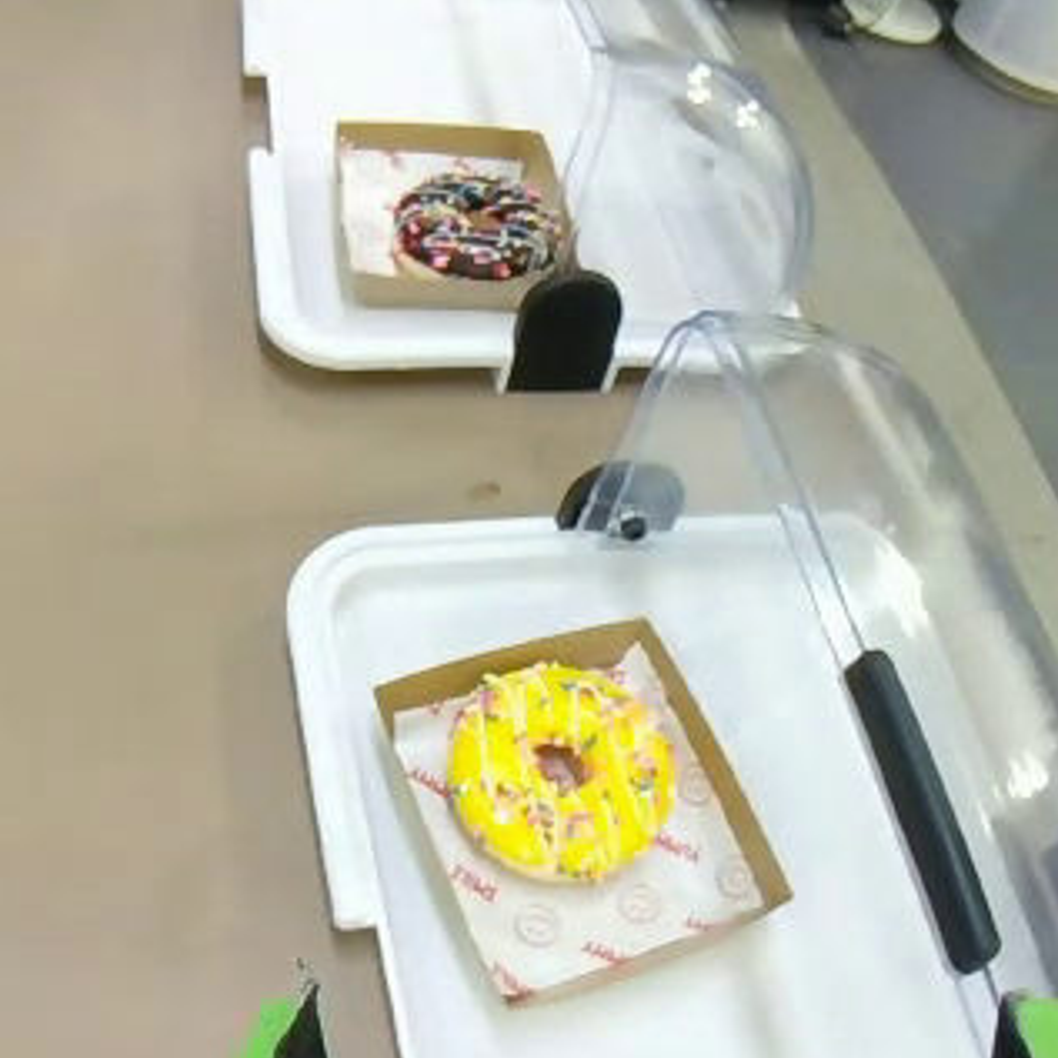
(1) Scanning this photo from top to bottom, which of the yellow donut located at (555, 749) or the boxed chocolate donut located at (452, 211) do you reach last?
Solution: the yellow donut
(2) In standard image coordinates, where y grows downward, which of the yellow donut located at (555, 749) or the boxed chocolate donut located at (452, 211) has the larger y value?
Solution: the yellow donut
